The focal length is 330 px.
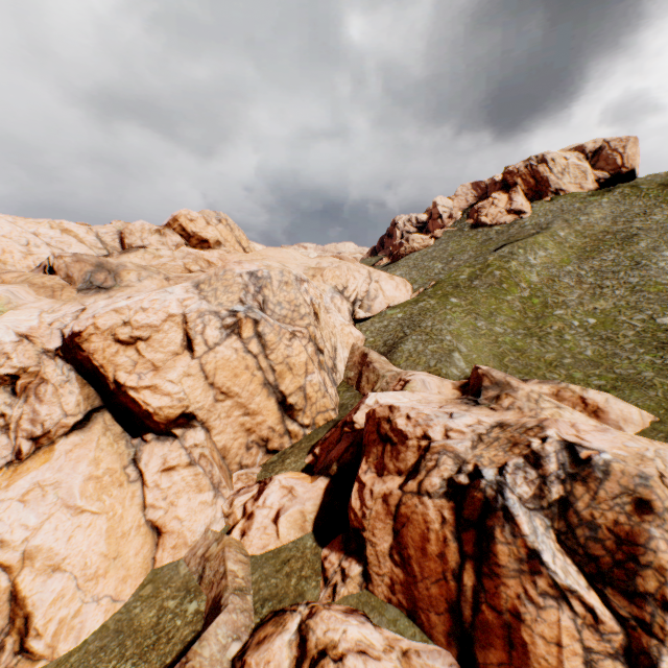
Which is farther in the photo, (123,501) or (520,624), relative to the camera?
(123,501)

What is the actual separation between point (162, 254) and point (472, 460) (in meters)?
36.5

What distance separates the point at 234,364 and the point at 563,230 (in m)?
61.8

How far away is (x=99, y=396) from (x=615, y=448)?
28217mm

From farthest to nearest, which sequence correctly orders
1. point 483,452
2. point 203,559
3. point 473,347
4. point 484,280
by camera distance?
point 484,280 → point 473,347 → point 203,559 → point 483,452

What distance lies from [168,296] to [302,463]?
15642 mm

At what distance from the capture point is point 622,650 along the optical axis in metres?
9.68

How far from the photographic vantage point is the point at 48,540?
16.7 meters

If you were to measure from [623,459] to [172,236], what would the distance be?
48.6 metres

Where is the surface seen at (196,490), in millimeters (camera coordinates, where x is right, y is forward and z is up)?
(-8610, 20953, -9789)

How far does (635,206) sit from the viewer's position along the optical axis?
199 ft

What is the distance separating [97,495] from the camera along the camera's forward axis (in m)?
19.0

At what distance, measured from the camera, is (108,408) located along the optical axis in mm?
22672

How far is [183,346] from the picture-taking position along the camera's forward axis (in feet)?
76.3

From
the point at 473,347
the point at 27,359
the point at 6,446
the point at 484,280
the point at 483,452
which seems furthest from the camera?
the point at 484,280

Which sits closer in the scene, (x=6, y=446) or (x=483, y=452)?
(x=483, y=452)

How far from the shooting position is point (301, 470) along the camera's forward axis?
24.4 meters

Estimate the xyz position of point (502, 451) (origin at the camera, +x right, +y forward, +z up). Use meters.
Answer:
(7.23, 14.33, -5.04)

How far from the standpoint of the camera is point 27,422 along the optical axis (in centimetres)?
2006

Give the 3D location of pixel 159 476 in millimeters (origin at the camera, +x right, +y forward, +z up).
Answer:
(-11017, 21047, -8978)

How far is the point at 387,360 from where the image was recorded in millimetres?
35219

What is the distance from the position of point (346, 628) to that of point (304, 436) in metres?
16.4

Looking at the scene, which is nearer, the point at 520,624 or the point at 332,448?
the point at 520,624
